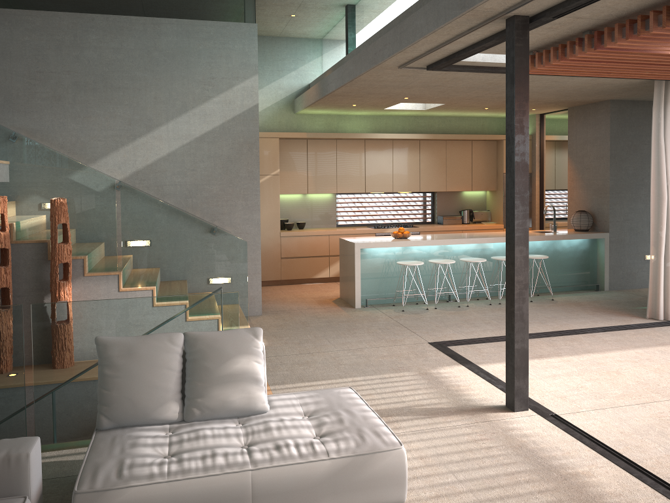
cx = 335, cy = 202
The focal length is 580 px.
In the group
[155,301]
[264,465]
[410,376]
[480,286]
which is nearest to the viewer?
[264,465]

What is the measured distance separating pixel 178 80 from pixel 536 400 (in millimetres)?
5393

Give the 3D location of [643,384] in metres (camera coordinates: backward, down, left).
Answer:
(-4.95, 1.55, -2.64)

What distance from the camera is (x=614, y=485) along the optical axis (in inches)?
130

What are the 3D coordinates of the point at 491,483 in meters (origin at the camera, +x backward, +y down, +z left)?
(-3.33, 1.62, -0.90)

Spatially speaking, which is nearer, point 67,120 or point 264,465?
point 264,465

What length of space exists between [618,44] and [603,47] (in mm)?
202

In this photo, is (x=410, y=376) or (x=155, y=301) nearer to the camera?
(x=155, y=301)

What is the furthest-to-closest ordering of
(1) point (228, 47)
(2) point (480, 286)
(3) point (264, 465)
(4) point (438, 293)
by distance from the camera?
(2) point (480, 286)
(4) point (438, 293)
(1) point (228, 47)
(3) point (264, 465)

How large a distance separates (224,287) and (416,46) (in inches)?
124

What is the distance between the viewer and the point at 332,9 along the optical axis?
28.2 ft

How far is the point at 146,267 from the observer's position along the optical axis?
5.94 metres

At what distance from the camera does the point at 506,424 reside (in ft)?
13.5

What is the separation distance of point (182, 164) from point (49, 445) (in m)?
4.06

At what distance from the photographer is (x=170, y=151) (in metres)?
7.23

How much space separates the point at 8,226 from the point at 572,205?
27.3 feet

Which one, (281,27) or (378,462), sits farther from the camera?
(281,27)

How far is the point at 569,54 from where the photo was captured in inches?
192

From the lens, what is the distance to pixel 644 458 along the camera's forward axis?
144 inches

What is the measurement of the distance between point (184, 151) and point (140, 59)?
1237 mm

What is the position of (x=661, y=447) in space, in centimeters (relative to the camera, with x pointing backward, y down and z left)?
(-380, 161, -214)

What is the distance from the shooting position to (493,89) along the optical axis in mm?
7738

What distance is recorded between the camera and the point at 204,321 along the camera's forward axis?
402cm
